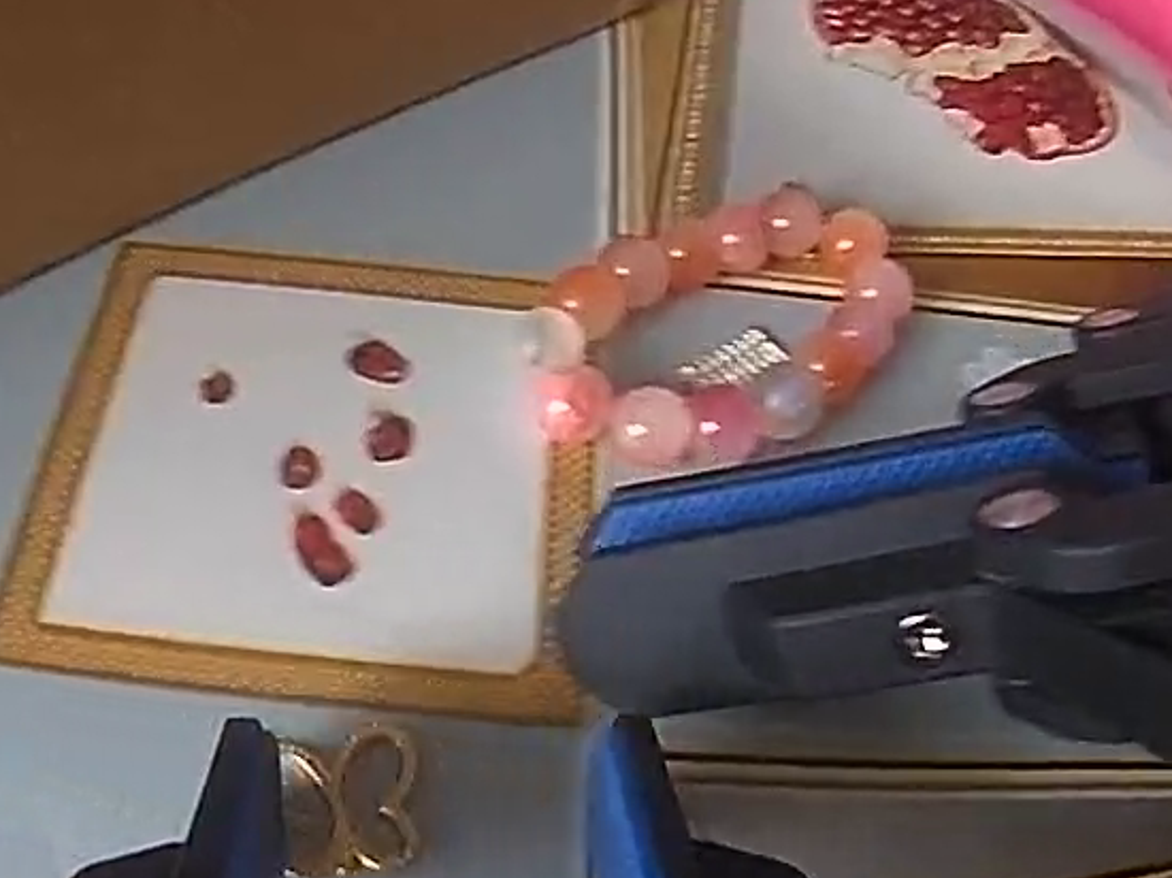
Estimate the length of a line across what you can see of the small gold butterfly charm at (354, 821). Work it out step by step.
Real size ≈ 1.5 cm
Opposite edges: (348, 737), (358, 873)
Size in the image = √((358 − 348)² + (873 − 737)²) = 136 px
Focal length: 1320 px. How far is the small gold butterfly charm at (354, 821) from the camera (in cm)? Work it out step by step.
Distance from the camera = focal length × real size / size in the image = 1320 × 1.5 / 136 = 14.6 cm
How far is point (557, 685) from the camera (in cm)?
14.5
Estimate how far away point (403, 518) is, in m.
0.16
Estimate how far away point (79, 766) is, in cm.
13.4
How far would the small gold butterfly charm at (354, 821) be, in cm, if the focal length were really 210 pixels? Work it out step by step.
Distance from the camera = focal length × real size / size in the image = 210 × 1.5 / 136 = 2.3 cm
